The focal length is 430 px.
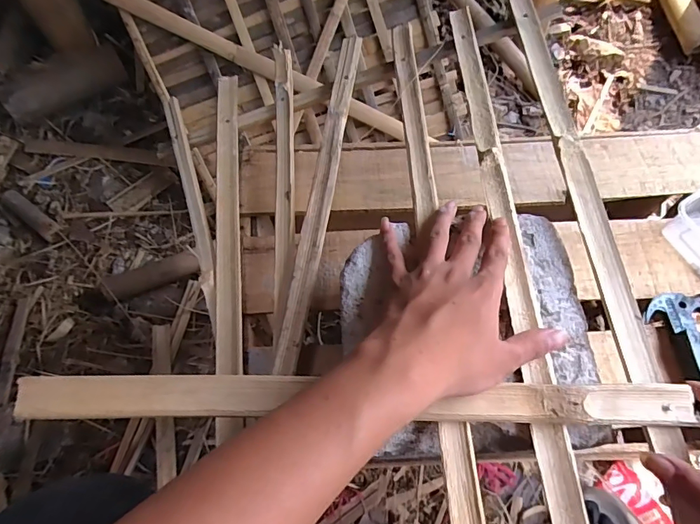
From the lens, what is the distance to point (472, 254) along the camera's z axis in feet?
1.107

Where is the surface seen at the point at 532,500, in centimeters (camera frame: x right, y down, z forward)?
(28.4, 37.2, 67.7)

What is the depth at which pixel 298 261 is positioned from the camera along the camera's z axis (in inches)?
16.29

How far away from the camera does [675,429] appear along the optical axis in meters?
0.293

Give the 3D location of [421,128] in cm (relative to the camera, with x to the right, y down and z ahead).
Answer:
(7.1, -13.3, 43.1)

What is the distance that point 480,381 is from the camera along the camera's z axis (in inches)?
11.06

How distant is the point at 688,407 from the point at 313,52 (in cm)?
73.5

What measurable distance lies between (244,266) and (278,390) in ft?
0.685

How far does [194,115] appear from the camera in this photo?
83.0 cm

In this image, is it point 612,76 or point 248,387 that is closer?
point 248,387

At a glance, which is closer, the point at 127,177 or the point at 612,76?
the point at 127,177

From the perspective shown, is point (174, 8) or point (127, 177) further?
point (127, 177)

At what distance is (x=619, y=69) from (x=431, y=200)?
1.015 m

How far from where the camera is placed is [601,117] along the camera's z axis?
3.366ft

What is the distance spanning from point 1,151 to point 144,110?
325 millimetres

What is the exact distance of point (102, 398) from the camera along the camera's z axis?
28.2 centimetres

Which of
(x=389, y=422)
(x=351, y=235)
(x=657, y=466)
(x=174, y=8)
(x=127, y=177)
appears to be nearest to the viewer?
(x=389, y=422)

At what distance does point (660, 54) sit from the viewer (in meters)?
1.091

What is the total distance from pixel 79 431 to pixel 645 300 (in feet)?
2.622

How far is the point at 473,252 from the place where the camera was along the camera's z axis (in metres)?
0.339

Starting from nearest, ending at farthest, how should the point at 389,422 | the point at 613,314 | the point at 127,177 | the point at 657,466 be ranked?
the point at 389,422
the point at 657,466
the point at 613,314
the point at 127,177

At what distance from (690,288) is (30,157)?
1241 mm

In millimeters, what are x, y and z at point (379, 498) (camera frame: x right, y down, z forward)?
(45, 359, 658)
